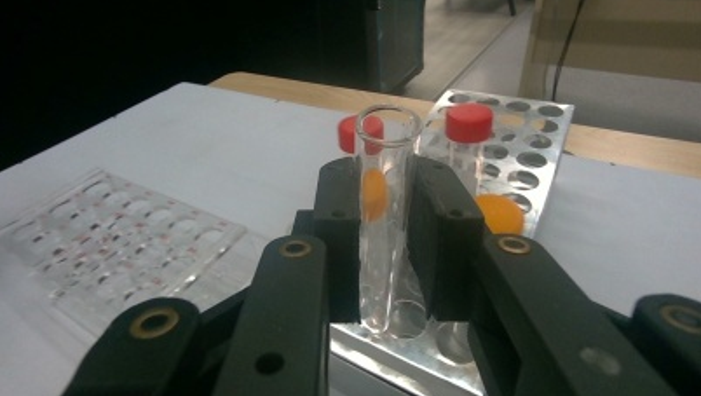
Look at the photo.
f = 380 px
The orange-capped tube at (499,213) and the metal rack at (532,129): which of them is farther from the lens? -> metal rack
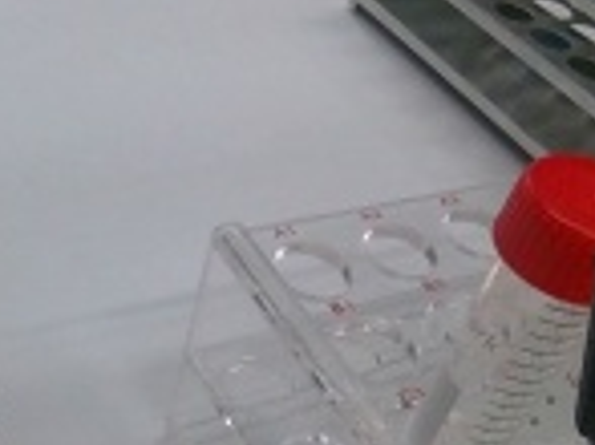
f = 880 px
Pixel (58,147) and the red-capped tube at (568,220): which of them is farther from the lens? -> pixel (58,147)
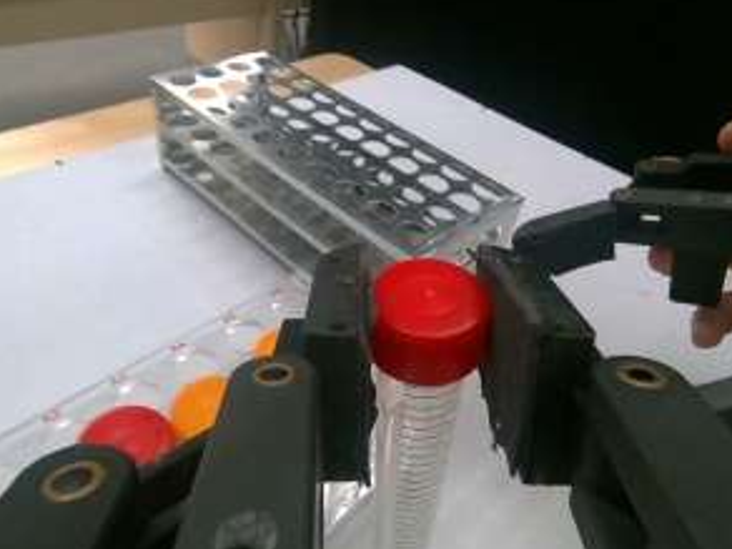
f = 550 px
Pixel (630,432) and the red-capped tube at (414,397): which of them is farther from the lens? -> red-capped tube at (414,397)
